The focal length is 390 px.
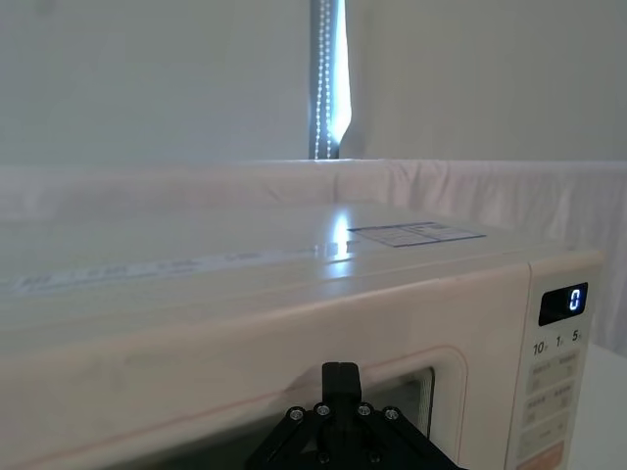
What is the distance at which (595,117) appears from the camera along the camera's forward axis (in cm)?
102.9

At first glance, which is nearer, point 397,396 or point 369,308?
point 369,308

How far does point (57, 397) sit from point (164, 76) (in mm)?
629

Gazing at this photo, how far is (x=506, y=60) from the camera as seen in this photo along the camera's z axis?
2.903ft

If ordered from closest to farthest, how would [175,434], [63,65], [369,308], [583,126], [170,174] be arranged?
1. [175,434]
2. [369,308]
3. [170,174]
4. [63,65]
5. [583,126]

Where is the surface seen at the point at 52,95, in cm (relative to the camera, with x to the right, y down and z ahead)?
(-40.2, -21.3, 58.5)

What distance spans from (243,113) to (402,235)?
50.1cm

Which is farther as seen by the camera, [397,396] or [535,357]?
[535,357]

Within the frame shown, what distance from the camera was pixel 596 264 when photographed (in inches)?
10.79

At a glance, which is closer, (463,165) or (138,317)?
(138,317)

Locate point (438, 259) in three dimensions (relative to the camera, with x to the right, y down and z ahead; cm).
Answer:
(7.6, 1.6, 24.3)

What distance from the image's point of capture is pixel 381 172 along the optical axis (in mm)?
571

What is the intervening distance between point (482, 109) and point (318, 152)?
415 mm

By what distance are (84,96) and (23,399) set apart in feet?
2.01

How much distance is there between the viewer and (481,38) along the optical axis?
2.783ft

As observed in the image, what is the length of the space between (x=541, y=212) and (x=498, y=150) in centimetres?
24.1

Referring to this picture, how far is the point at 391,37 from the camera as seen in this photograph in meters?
0.78

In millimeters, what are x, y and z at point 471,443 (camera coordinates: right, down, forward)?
(98, 131, 243)

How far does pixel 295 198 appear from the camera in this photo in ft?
1.69

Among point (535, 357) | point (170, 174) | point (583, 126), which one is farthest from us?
point (583, 126)

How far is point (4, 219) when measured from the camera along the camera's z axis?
381 mm

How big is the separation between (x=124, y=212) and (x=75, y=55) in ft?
1.09

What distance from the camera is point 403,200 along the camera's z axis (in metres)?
0.59
